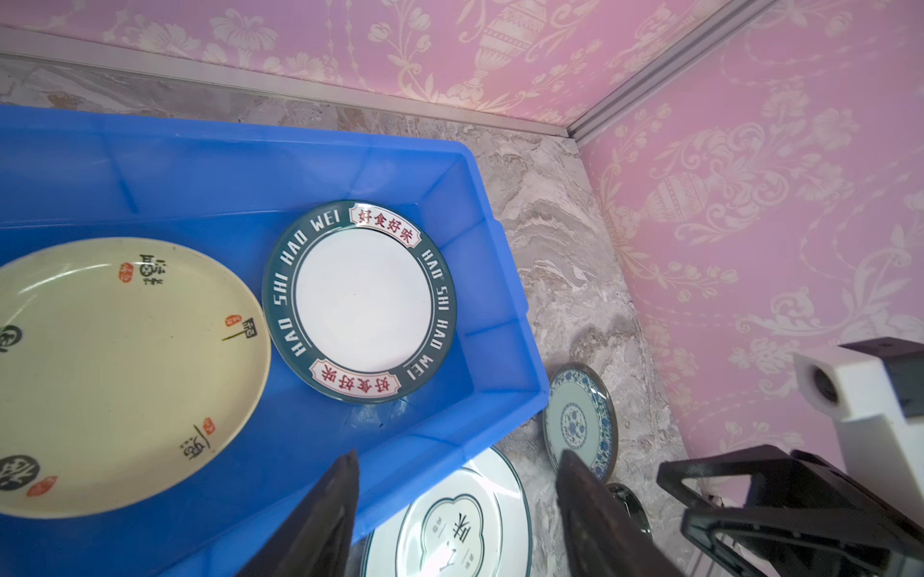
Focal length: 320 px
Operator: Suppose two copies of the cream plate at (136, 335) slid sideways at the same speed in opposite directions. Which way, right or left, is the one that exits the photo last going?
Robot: Right.
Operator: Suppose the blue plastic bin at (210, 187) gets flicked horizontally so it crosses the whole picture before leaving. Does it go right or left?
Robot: Right.
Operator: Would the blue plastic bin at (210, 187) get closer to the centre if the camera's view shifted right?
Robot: No.
